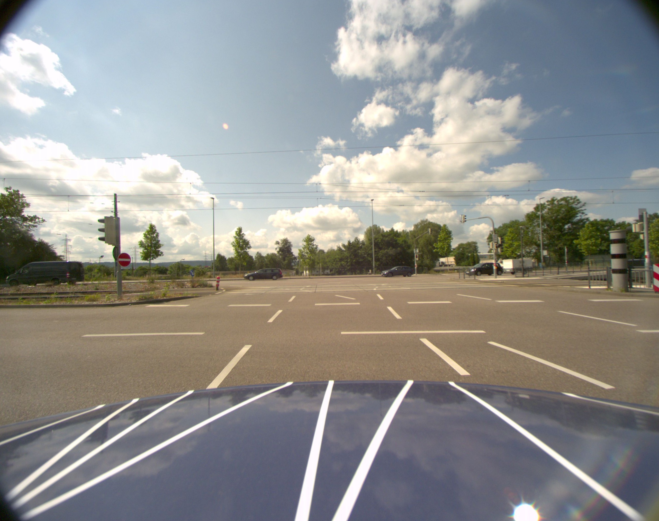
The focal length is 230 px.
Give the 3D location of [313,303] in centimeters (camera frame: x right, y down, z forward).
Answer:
(-64, 170, 931)

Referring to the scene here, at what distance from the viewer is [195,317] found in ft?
23.5

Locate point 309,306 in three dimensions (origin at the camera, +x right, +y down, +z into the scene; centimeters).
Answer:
(-74, 169, 854)

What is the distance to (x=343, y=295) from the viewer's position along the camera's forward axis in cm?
980

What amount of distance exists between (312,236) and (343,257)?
33.7 meters

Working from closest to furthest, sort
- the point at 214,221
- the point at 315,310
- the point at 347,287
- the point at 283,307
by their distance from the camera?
the point at 315,310, the point at 283,307, the point at 347,287, the point at 214,221

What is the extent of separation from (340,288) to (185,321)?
7879 millimetres

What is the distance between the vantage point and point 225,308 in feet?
28.2

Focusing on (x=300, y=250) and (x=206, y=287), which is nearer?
(x=206, y=287)

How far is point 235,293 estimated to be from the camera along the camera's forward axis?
13129 mm

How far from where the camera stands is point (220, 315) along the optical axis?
744cm

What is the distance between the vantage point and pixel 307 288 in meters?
15.3

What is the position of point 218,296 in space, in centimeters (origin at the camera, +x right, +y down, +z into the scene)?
(-566, 182, 1193)

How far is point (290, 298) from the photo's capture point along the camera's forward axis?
10708 mm

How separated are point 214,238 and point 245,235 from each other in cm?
452

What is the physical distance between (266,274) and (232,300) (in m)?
19.3

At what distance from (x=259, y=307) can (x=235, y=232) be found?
3178 cm

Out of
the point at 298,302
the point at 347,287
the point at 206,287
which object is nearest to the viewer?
the point at 298,302

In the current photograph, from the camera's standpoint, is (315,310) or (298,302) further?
(298,302)

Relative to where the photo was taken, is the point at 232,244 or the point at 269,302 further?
the point at 232,244

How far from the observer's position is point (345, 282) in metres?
16.9

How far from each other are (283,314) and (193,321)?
253 cm

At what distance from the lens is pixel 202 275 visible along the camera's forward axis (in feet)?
67.5
